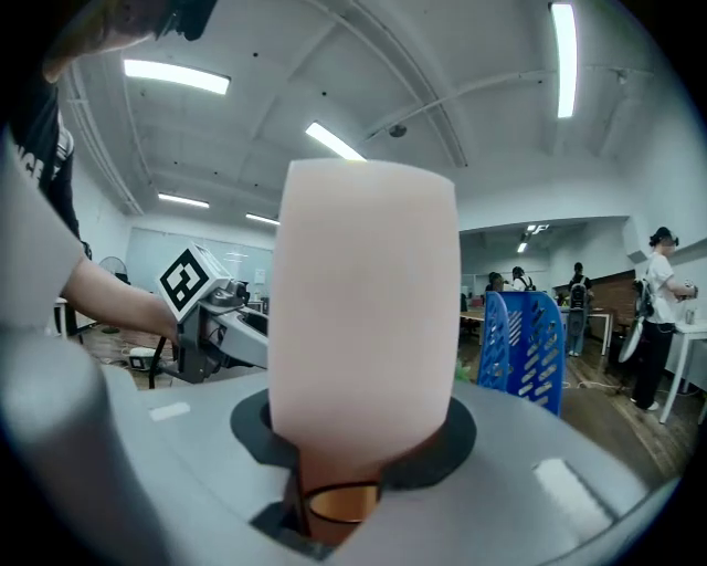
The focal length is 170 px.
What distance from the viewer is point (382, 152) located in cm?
246.0

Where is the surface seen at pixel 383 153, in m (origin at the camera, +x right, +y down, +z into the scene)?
(0.456, -2.210, 2.479)

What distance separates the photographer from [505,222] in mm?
1867

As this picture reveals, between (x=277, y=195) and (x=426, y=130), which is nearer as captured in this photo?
(x=426, y=130)

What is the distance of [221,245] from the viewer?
378.1cm

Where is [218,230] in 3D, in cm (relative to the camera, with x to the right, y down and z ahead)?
(-379.9, -135.1, 367.3)

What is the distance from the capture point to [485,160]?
1969 mm

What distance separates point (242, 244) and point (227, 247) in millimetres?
443

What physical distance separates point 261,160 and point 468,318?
18.245ft

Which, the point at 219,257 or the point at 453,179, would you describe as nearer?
the point at 453,179

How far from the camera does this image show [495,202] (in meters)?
1.947

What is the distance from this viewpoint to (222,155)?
2276 mm

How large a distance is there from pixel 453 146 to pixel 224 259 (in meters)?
5.646

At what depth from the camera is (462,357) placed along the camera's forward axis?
2.333 meters

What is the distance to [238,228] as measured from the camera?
4084mm

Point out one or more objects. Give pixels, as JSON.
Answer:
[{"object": "blue holder", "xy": [524, 343]}, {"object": "folder", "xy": [366, 321]}]

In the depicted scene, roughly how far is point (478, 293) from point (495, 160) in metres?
4.488

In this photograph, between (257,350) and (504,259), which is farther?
(504,259)
